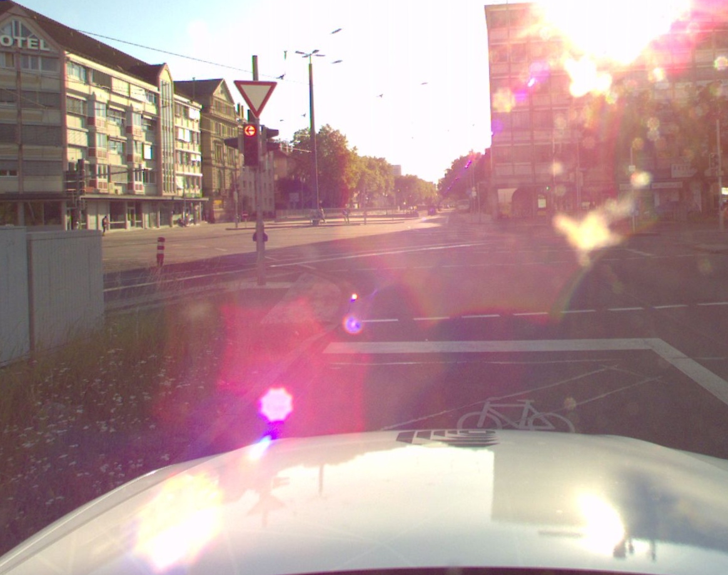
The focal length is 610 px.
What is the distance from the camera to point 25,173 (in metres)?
54.9

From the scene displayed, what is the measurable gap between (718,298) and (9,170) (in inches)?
2287

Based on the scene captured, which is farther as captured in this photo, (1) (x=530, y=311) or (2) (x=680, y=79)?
(2) (x=680, y=79)

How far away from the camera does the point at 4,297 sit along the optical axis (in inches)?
206

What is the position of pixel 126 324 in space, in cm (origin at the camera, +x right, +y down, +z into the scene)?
(-199, 28, 563)

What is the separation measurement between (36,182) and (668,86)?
5571 cm

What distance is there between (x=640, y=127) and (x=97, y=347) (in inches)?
1833

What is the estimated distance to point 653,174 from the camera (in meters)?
50.1

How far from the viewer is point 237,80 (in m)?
11.9

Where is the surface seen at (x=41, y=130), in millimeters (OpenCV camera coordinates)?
(-27395, -13660, 55104)

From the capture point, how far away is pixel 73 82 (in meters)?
57.2

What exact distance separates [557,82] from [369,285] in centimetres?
4652

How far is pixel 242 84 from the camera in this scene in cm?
1175

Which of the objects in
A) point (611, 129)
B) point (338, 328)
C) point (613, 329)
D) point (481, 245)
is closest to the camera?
point (613, 329)

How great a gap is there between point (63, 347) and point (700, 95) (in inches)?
1988

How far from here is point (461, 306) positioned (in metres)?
9.01

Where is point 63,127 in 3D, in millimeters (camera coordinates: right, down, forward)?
(-26002, -14157, 55863)

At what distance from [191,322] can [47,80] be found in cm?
5858

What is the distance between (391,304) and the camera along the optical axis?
9358 millimetres

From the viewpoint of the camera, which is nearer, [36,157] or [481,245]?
[481,245]

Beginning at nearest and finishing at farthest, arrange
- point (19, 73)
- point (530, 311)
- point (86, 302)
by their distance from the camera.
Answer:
point (86, 302) < point (530, 311) < point (19, 73)

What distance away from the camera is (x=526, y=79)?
169 ft

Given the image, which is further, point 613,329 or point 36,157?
point 36,157
